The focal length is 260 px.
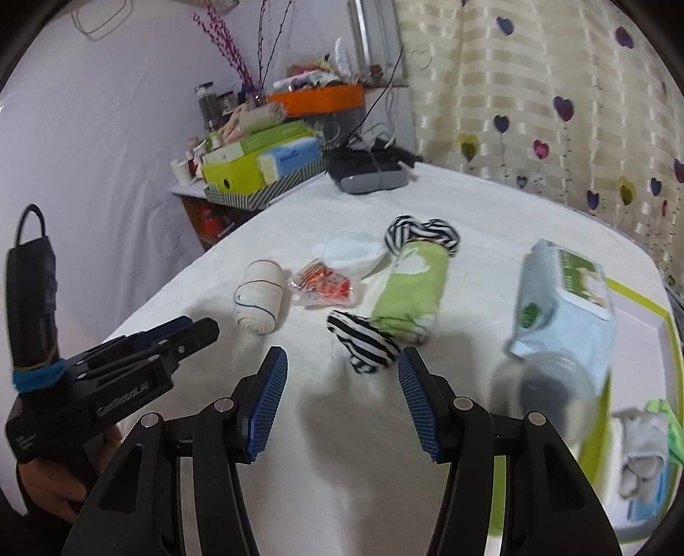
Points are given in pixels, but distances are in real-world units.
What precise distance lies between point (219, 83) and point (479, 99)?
39.67 inches

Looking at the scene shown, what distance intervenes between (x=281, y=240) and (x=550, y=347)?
35.1 cm

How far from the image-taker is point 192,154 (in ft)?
2.763

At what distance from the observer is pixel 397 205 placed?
40.2cm

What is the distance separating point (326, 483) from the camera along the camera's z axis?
14.7 centimetres

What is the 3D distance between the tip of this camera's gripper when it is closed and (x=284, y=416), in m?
0.101

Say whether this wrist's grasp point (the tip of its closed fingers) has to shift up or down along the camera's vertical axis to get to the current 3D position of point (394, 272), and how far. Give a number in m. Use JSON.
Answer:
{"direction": "up", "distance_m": 0.051}

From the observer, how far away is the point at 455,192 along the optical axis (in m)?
0.419

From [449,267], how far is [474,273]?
0.098 ft

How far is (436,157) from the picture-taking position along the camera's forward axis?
0.565 metres

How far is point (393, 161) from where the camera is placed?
43.6cm

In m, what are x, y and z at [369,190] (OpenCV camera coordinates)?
(0.051, -0.170, 0.442)

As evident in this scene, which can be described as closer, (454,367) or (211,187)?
(454,367)

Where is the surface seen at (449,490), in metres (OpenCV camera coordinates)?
(0.026, 0.048, 0.044)

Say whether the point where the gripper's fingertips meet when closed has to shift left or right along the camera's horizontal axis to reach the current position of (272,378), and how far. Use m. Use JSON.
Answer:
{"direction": "left", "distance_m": 0.027}

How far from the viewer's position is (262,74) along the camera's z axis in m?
0.694

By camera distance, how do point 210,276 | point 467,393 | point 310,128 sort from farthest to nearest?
point 310,128 → point 210,276 → point 467,393

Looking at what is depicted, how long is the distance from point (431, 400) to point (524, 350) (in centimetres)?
14.0

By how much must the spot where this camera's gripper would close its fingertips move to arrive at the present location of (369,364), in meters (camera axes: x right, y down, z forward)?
(0.021, 0.022, 0.062)

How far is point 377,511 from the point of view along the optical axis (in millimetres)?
127

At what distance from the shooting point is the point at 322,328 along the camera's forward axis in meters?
0.250

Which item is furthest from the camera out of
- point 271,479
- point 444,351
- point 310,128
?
point 310,128

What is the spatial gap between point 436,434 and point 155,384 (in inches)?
4.88

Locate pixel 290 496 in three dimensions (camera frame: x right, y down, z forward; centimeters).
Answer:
(-3.5, 14.9, 14.1)

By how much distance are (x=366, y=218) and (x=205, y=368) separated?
0.297m

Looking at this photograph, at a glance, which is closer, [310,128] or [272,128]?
[272,128]

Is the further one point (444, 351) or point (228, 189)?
point (228, 189)
